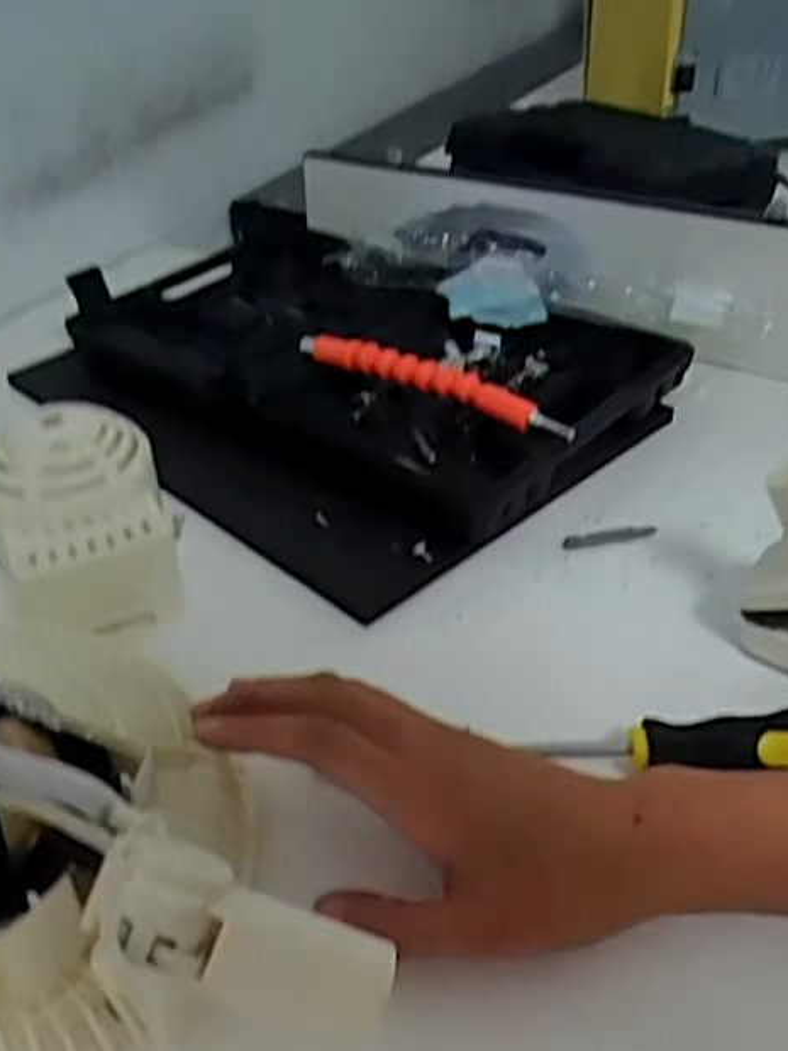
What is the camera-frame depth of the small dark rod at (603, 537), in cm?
52.5
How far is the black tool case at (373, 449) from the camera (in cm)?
63.7
